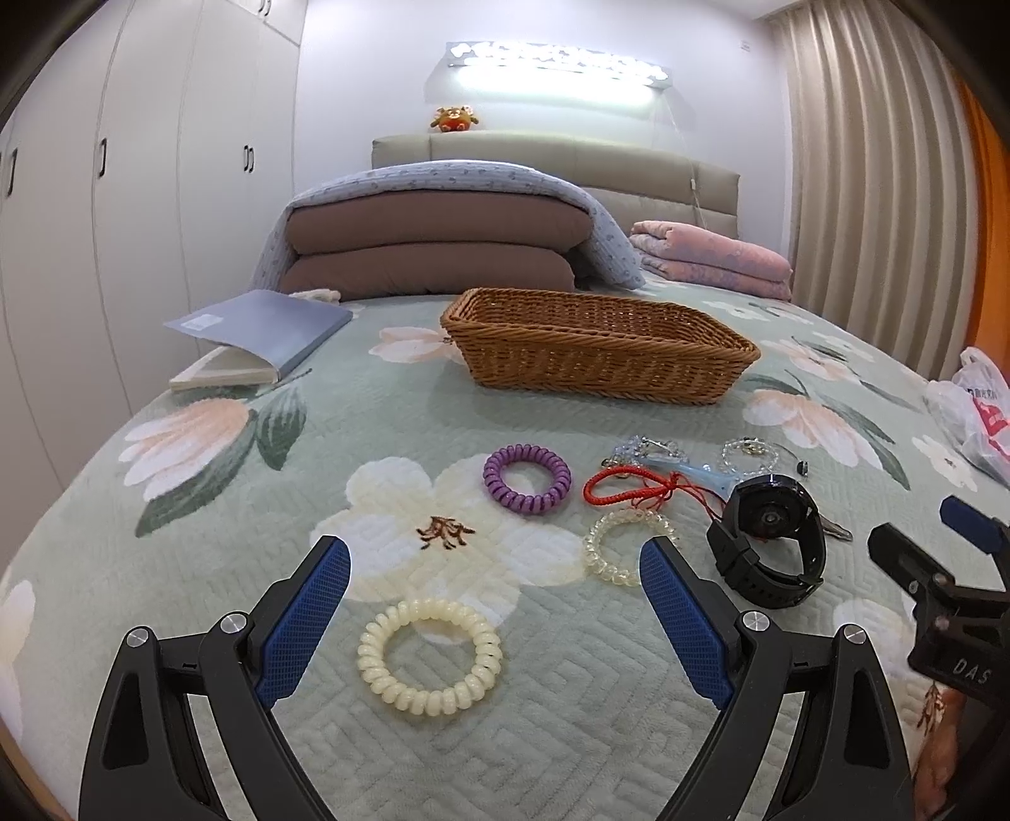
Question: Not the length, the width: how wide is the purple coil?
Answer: 2.0 inches

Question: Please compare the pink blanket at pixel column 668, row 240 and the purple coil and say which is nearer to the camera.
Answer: the purple coil

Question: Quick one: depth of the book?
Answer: 15.9 inches

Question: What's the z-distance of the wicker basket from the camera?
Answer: 11.4 inches

